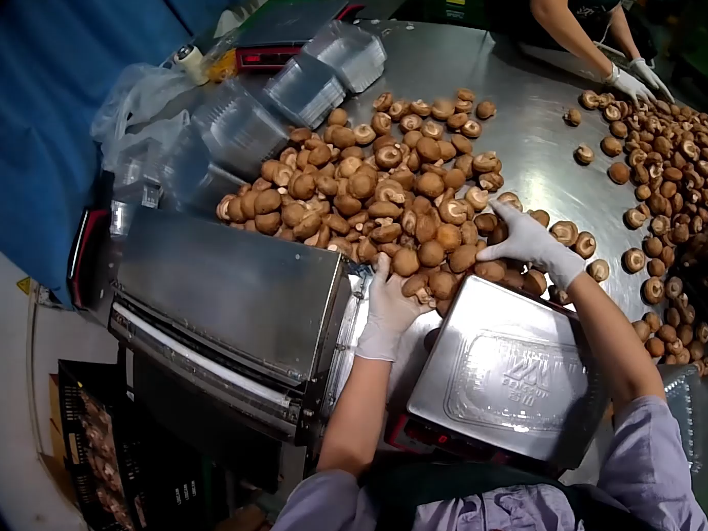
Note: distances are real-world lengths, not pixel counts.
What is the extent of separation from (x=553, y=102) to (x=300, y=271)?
681 millimetres

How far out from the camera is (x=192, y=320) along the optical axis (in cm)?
46.8

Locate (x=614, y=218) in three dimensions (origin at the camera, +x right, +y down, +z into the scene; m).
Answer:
(0.525, -0.099, 0.476)

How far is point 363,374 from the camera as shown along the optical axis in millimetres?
433

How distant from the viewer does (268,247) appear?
44.1cm

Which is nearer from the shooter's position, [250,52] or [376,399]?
[376,399]

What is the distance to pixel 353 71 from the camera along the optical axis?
0.619 m

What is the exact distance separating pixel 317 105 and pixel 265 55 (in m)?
0.314

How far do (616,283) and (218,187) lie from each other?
0.812 metres

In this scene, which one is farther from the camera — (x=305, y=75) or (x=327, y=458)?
(x=305, y=75)

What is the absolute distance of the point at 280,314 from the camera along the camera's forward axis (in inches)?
16.67

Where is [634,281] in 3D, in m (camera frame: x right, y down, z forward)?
(0.546, 0.034, 0.438)

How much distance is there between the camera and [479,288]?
1.347 ft

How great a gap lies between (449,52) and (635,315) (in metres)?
0.777

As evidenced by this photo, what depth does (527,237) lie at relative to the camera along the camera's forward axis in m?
0.396

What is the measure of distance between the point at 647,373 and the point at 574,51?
0.705 metres

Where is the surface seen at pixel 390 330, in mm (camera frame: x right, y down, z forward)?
(53, 97, 458)

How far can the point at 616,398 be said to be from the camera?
10.44 inches

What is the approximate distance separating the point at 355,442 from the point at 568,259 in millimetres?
378

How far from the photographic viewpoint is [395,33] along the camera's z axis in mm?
725

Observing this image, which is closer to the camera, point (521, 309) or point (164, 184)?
point (521, 309)

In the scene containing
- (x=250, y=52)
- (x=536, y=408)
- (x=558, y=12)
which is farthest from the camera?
(x=250, y=52)

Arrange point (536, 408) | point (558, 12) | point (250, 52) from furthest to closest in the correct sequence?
point (250, 52)
point (558, 12)
point (536, 408)
